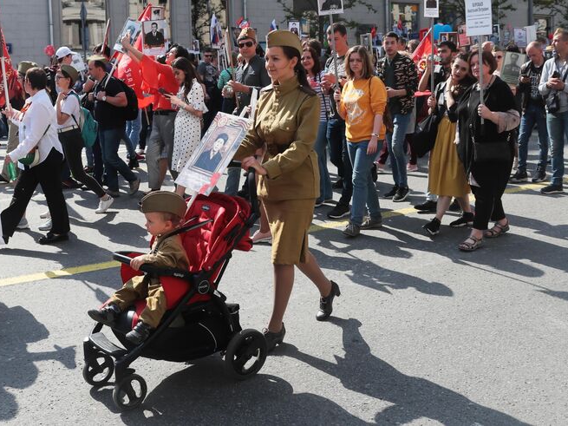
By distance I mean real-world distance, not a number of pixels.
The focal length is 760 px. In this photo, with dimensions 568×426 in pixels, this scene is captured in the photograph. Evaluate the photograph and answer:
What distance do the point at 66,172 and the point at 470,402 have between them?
797 centimetres

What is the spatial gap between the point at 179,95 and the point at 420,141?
2.84m

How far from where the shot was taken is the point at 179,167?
8697 mm

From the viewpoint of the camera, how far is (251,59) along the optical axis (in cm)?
866

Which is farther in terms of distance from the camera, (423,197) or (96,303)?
(423,197)

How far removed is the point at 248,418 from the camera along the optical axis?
12.7ft

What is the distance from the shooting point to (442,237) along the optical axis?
7729 mm

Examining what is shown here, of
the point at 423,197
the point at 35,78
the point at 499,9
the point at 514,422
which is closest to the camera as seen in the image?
the point at 514,422

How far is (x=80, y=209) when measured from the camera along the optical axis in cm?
930

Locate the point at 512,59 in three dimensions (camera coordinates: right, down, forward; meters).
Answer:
(2.62, -1.76, 8.81)

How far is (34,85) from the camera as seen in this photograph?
7.25 meters

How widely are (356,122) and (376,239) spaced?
1182mm

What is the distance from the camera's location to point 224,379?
4330mm

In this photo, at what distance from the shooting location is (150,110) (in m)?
15.3

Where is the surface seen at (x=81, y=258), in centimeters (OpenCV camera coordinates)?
(-189, 42, 707)

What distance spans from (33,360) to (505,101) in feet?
15.2

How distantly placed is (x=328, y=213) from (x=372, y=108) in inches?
64.2

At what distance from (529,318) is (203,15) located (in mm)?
30553

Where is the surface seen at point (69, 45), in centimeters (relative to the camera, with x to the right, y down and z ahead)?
(-877, -685, 3111)

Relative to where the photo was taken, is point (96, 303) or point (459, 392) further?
point (96, 303)

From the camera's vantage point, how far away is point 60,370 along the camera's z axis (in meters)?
4.47

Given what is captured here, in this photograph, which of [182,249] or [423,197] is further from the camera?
[423,197]

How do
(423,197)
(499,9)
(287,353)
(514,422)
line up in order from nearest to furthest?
(514,422)
(287,353)
(423,197)
(499,9)
